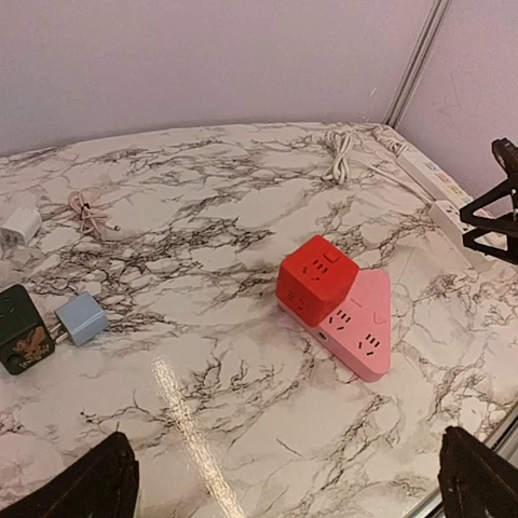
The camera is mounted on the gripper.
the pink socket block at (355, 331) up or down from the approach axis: down
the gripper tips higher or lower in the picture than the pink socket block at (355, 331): lower
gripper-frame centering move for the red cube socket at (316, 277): 2.9cm right and 6.7cm down
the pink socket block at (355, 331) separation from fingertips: 30.0cm
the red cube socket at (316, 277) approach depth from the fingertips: 24.9cm
